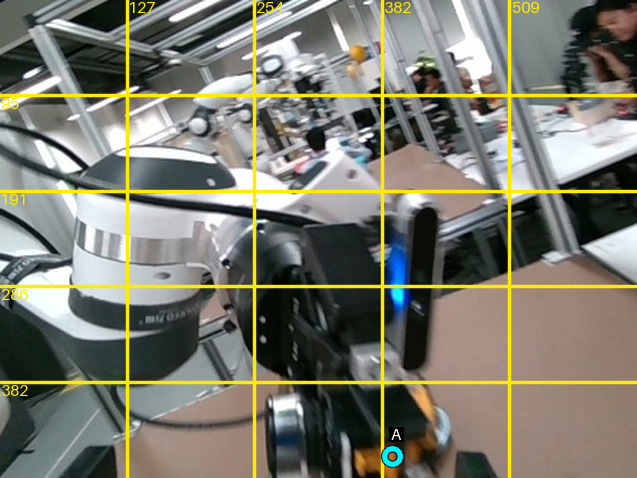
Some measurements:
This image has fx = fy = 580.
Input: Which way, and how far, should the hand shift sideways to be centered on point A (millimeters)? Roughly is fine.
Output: 43 millimetres to the right.
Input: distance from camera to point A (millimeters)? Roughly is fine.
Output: 281 millimetres.
